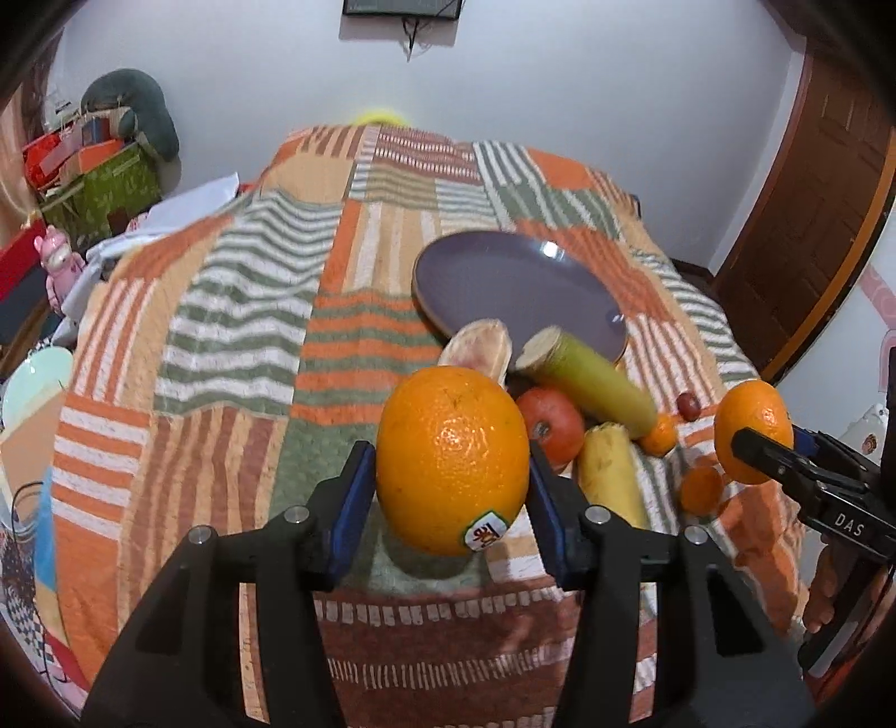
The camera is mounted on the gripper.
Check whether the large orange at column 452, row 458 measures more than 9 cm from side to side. No.
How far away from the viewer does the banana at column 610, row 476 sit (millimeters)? 167 mm.
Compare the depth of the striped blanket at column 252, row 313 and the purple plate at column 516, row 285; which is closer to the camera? The striped blanket.
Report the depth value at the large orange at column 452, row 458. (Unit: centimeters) 9.2 cm.
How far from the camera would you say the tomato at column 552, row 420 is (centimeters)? 17.8 cm.
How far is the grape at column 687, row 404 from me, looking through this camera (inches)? 10.0 in.
